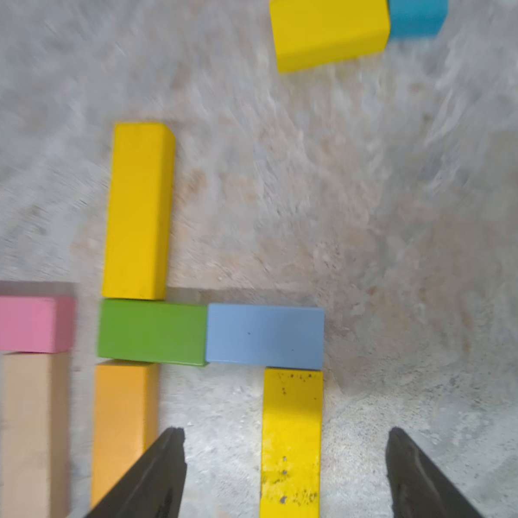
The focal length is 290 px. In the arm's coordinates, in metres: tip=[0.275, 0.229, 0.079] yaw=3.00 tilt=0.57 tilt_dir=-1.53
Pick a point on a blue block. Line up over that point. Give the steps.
Blue block: pixel (255, 335)
Where the gripper would land: (295, 393)
Offset right in the image ≈ -0.021 m
Offset up in the image ≈ 0.026 m
Image right, in the arm's axes = (cos(yaw), sin(yaw)) = (cos(3.00), sin(3.00)) = (-0.990, 0.141)
Image up, in the arm's axes = (-sin(yaw), cos(yaw)) = (-0.141, -0.990)
Move = offset right × image right + offset up × image up = -0.021 × (-0.990, 0.141) + 0.026 × (-0.141, -0.990) = (0.017, -0.029) m
Target = tip + move = (0.275, 0.229) + (0.017, -0.029) = (0.292, 0.200) m
Distance to move = √(0.017² + (-0.029)²) = 0.034 m
Lined up already (within 0.02 m)? 0.034 ≥ 0.02, so no
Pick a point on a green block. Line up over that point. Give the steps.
Green block: pixel (152, 331)
Where the gripper would land: (295, 393)
Offset right in the image ≈ -0.078 m
Offset up in the image ≈ 0.027 m
Image right, in the arm's axes = (cos(yaw), sin(yaw)) = (cos(3.00), sin(3.00)) = (-0.990, 0.141)
Image up, in the arm's axes = (-sin(yaw), cos(yaw)) = (-0.141, -0.990)
Move = offset right × image right + offset up × image up = -0.078 × (-0.990, 0.141) + 0.027 × (-0.141, -0.990) = (0.073, -0.038) m
Target = tip + move = (0.275, 0.229) + (0.073, -0.038) = (0.348, 0.191) m
Distance to move = √(0.073² + (-0.038)²) = 0.082 m
Lined up already (within 0.02 m)? 0.082 ≥ 0.02, so no
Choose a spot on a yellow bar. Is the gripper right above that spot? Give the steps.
Yellow bar: pixel (143, 141)
Where the gripper would land: (295, 393)
Offset right in the image ≈ -0.085 m
Offset up in the image ≈ 0.125 m
Image right, in the arm's axes = (cos(yaw), sin(yaw)) = (cos(3.00), sin(3.00)) = (-0.990, 0.141)
Image up, in the arm's axes = (-sin(yaw), cos(yaw)) = (-0.141, -0.990)
Move = offset right × image right + offset up × image up = -0.085 × (-0.990, 0.141) + 0.125 × (-0.141, -0.990) = (0.067, -0.136) m
Target = tip + move = (0.275, 0.229) + (0.067, -0.136) = (0.342, 0.093) m
Distance to move = √(0.067² + (-0.136)²) = 0.152 m
Lined up (within 0.02 m)? 0.152 ≥ 0.02, so no
